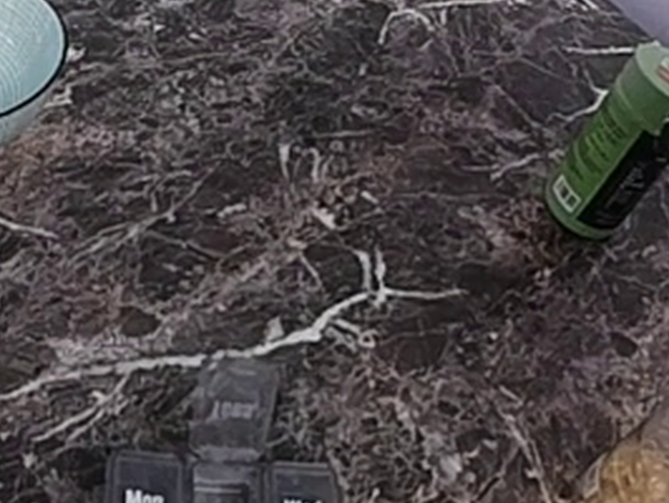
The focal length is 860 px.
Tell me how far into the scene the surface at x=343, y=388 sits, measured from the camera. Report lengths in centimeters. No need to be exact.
It's 37 centimeters away.
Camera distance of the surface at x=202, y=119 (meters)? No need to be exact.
It's roughly 0.44 meters from the lens.
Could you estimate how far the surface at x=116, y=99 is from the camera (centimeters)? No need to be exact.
That's 43 centimeters.
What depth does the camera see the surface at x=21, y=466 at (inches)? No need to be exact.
12 inches, roughly.
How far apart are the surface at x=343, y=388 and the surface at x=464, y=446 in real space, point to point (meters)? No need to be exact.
Around 0.06 meters, point to point.
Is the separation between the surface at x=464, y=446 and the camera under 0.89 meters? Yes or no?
Yes.
